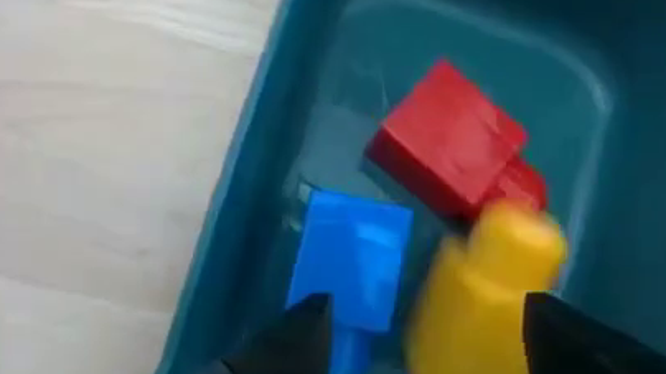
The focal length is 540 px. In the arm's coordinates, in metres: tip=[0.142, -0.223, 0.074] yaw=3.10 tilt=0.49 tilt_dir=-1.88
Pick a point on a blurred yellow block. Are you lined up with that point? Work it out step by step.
Blurred yellow block: at (482, 308)
Spot straight below the gripper: (392, 301)
Offset right in the picture ≈ 0.025 m
Offset up in the picture ≈ -0.002 m
Picture right, in the arm's axes = (cos(yaw), sin(yaw)) = (cos(3.10), sin(3.10)) = (-0.999, 0.042)
Picture up, in the arm's axes = (-sin(yaw), cos(yaw)) = (-0.042, -0.999)
Move = offset right · picture right + offset up · picture up = 0.025 · (-0.999, 0.042) + (-0.002) · (-0.042, -0.999) = (-0.025, 0.003) m
Target = tip + move = (0.142, -0.223) + (-0.025, 0.003) = (0.117, -0.220) m
Length of the move = √((-0.025)² + 0.003²) = 0.025 m
Lined up (within 0.02 m)? 0.025 ≥ 0.02, so no
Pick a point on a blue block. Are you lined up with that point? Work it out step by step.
Blue block: at (350, 257)
Spot straight below the gripper: (392, 301)
Offset right in the picture ≈ -0.013 m
Offset up in the picture ≈ 0.012 m
Picture right, in the arm's axes = (cos(yaw), sin(yaw)) = (cos(3.10), sin(3.10)) = (-0.999, 0.042)
Picture up, in the arm's axes = (-sin(yaw), cos(yaw)) = (-0.042, -0.999)
Move = offset right · picture right + offset up · picture up = -0.013 · (-0.999, 0.042) + 0.012 · (-0.042, -0.999) = (0.012, -0.013) m
Target = tip + move = (0.142, -0.223) + (0.012, -0.013) = (0.154, -0.236) m
Length of the move = √(0.012² + (-0.013)²) = 0.018 m
Lined up (within 0.02 m)? 0.018 < 0.02, so yes
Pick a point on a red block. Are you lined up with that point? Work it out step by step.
Red block: at (447, 135)
Spot straight below the gripper: (392, 301)
Offset right in the picture ≈ 0.018 m
Offset up in the picture ≈ 0.050 m
Picture right, in the arm's axes = (cos(yaw), sin(yaw)) = (cos(3.10), sin(3.10)) = (-0.999, 0.042)
Picture up, in the arm's axes = (-sin(yaw), cos(yaw)) = (-0.042, -0.999)
Move = offset right · picture right + offset up · picture up = 0.018 · (-0.999, 0.042) + 0.050 · (-0.042, -0.999) = (-0.020, -0.049) m
Target = tip + move = (0.142, -0.223) + (-0.020, -0.049) = (0.122, -0.272) m
Length of the move = √((-0.020)² + (-0.049)²) = 0.053 m
Lined up (within 0.02 m)? 0.053 ≥ 0.02, so no
